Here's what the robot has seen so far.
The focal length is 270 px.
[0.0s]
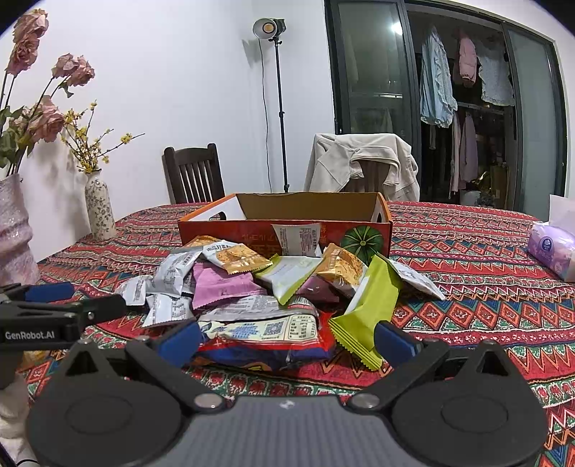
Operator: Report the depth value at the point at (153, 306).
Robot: 269 mm
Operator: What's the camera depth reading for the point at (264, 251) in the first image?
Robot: 389 mm
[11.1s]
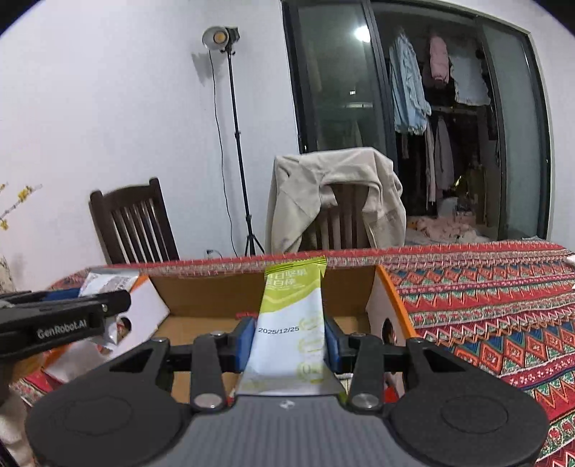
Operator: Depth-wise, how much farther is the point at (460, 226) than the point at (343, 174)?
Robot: 1836 mm
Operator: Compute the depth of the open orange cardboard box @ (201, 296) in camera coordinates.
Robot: 358 mm
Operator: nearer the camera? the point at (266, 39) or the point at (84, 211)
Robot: the point at (84, 211)
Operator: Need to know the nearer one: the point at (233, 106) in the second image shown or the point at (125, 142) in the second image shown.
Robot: the point at (125, 142) in the second image shown
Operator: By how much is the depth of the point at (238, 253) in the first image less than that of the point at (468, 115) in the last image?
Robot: 2218 mm
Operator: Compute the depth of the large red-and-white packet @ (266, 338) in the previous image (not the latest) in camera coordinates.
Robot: 192 mm
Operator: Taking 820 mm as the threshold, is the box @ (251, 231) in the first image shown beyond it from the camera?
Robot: no
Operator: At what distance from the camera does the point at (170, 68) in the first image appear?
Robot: 893 mm
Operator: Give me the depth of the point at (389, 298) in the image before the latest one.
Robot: 244 mm
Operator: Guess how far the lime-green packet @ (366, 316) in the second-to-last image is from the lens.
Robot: 211 mm
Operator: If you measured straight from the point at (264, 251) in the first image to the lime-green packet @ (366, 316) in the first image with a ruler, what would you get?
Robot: 212 mm
